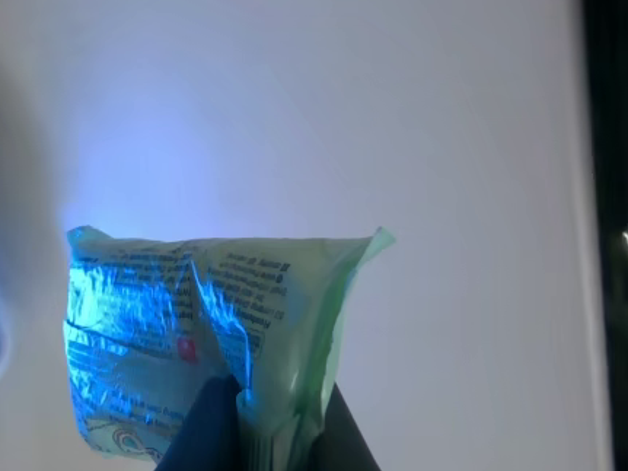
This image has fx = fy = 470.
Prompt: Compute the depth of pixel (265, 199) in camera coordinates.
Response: About 0.227 m.

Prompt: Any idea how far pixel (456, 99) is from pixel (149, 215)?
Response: About 0.154 m.

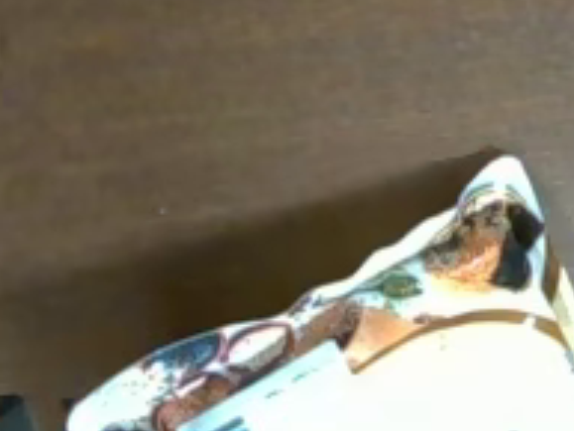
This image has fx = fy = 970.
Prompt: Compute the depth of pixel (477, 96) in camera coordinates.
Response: About 0.316 m.

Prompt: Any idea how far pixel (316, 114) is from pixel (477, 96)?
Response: About 0.053 m.

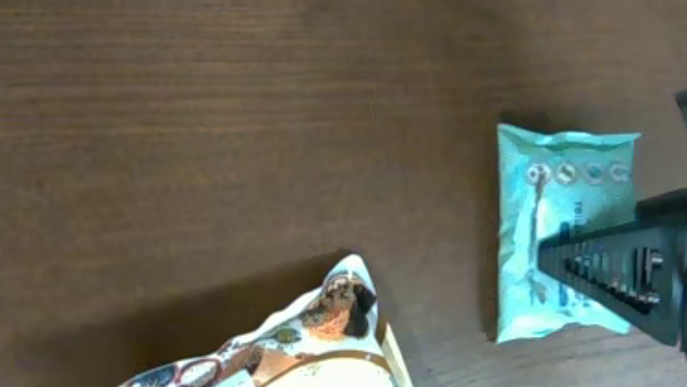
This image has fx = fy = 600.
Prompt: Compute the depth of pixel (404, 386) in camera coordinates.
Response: About 0.323 m.

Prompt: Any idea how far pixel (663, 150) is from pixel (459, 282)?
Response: About 0.177 m.

